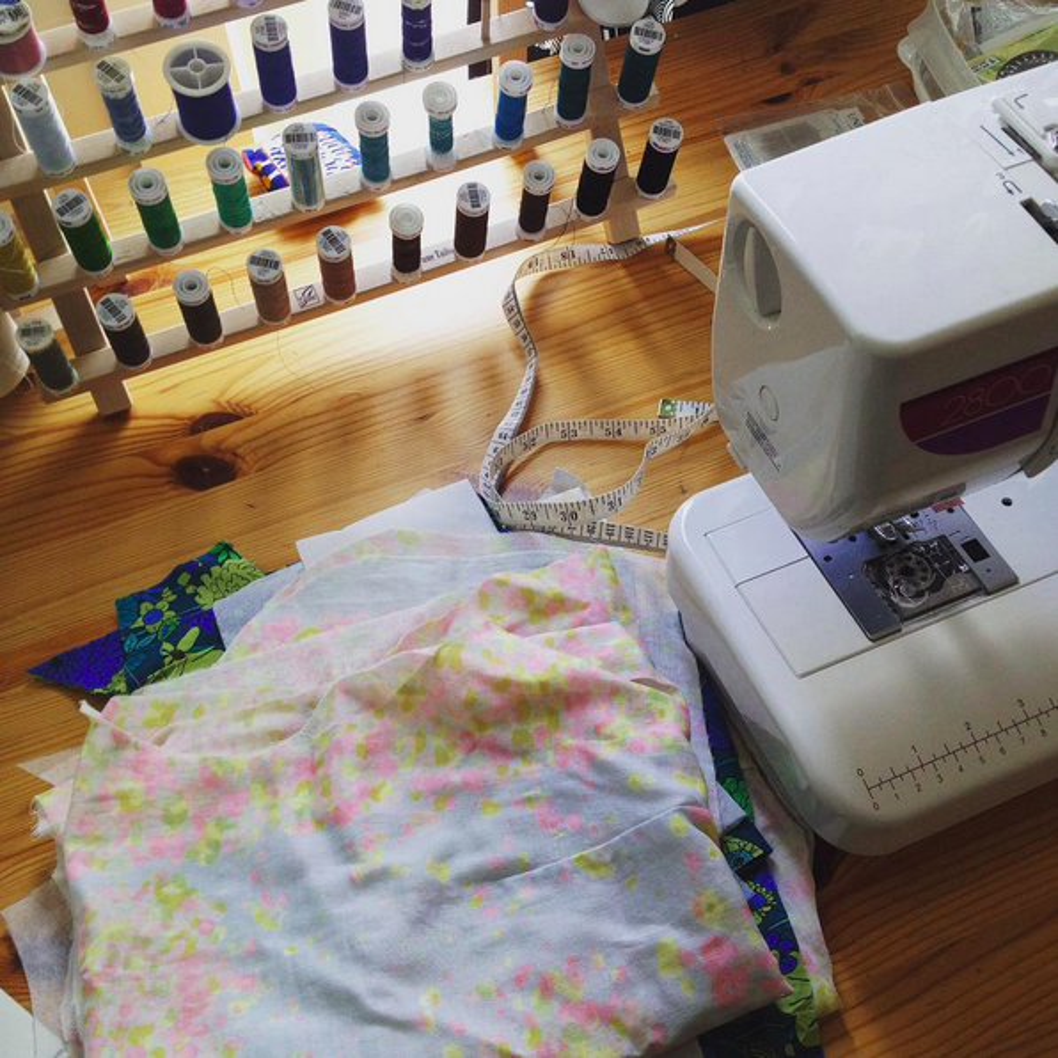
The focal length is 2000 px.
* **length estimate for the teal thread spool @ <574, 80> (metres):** 0.055
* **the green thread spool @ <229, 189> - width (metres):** 0.019
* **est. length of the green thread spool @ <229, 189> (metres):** 0.050
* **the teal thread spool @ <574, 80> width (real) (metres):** 0.018
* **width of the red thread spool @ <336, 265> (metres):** 0.019
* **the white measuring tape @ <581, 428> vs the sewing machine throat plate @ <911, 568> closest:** sewing machine throat plate
